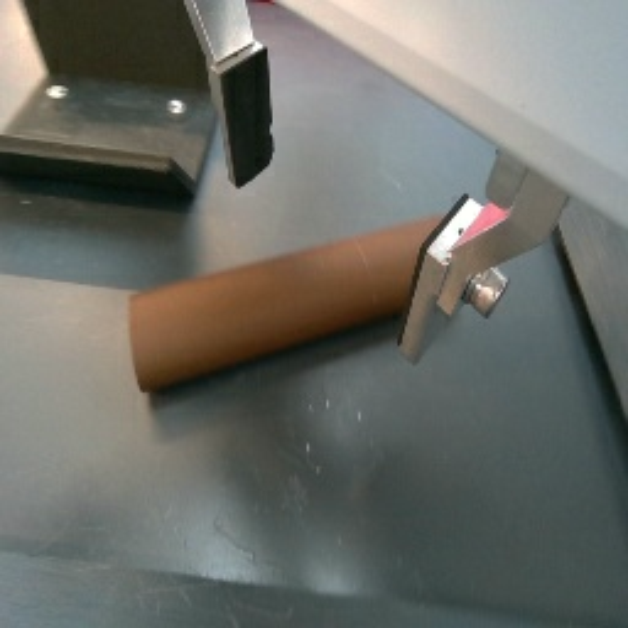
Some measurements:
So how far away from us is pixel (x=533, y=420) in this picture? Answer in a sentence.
Pixel (x=533, y=420) lies at roughly 6.5 inches from the camera.

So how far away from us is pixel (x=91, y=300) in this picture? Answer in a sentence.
Pixel (x=91, y=300) lies at roughly 7.1 inches from the camera.

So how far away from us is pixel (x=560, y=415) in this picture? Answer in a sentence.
Pixel (x=560, y=415) lies at roughly 6.6 inches from the camera.

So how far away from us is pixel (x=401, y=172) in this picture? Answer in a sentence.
Pixel (x=401, y=172) lies at roughly 9.4 inches from the camera.

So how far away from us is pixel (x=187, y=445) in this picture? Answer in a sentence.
Pixel (x=187, y=445) lies at roughly 6.0 inches from the camera.

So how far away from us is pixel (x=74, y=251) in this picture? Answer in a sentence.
Pixel (x=74, y=251) lies at roughly 7.6 inches from the camera.

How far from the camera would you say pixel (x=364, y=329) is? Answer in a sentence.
Relative to the camera, pixel (x=364, y=329) sits at a depth of 7.2 inches.

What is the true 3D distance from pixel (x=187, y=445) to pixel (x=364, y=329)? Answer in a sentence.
The segment joining pixel (x=187, y=445) and pixel (x=364, y=329) has a length of 3.4 inches.

